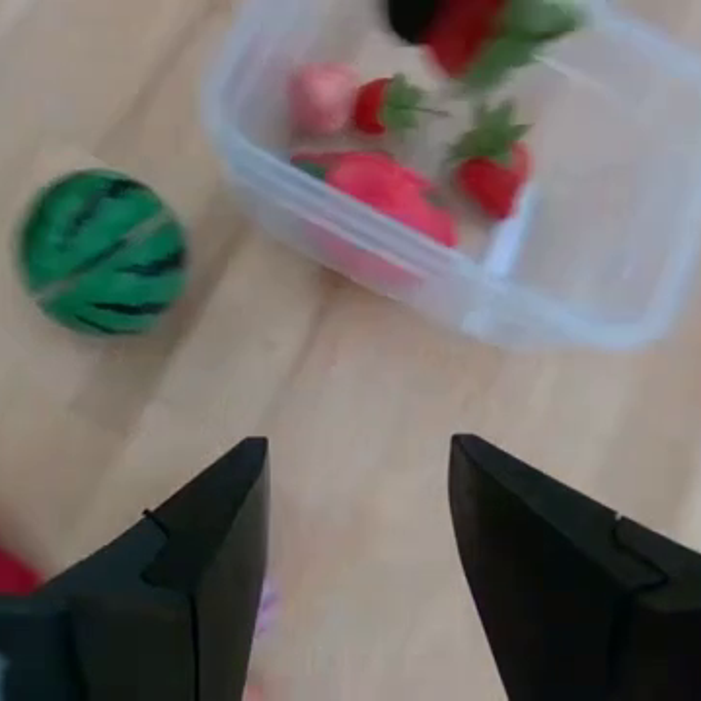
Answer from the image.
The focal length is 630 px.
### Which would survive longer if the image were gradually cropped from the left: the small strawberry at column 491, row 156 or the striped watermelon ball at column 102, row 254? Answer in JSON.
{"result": "the small strawberry"}

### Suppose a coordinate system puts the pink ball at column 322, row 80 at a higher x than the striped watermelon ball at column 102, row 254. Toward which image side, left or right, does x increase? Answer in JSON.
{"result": "right"}

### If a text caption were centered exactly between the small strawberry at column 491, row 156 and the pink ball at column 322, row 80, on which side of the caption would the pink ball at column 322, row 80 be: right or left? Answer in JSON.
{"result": "left"}

